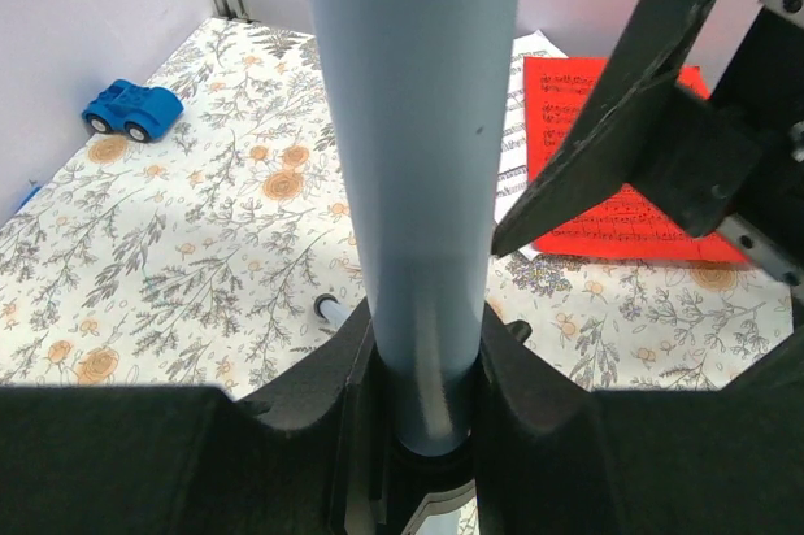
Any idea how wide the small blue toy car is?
5.2 cm.

